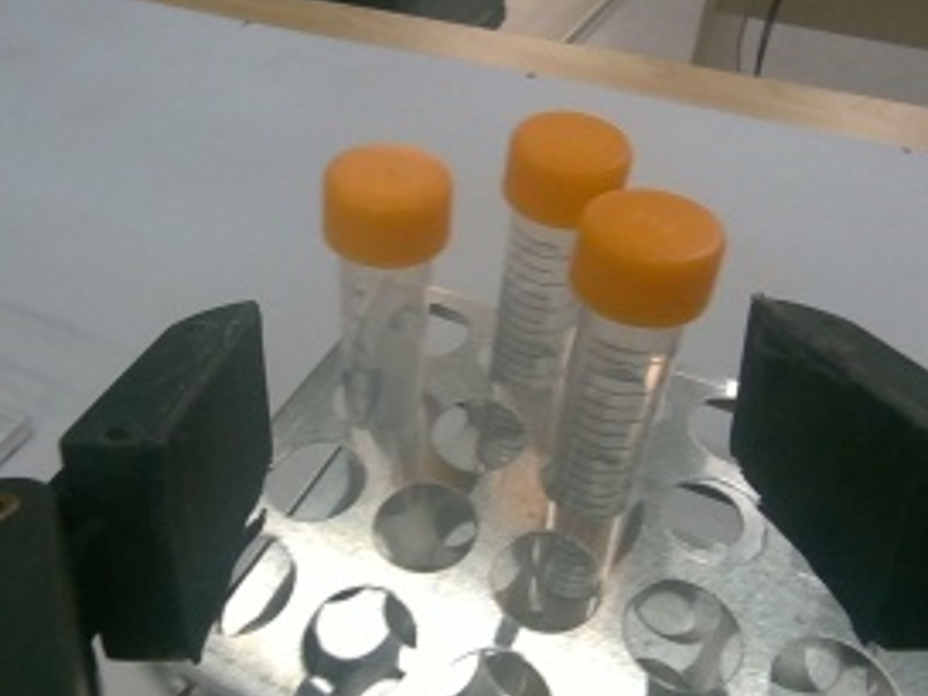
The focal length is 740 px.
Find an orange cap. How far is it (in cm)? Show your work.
Pixel: (387, 182)
Edge pixels: (325, 206), (448, 206)
Size in pixels = 448 - 325 = 123 px
Real size ≈ 1.9 cm
Depth = focal length * real size / size in pixels = 740 * 1.9 / 123 = 11.4 cm
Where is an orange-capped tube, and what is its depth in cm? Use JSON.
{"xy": [653, 243], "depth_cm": 10.2}
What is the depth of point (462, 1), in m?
1.812
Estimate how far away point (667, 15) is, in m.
2.366
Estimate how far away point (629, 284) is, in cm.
10.2
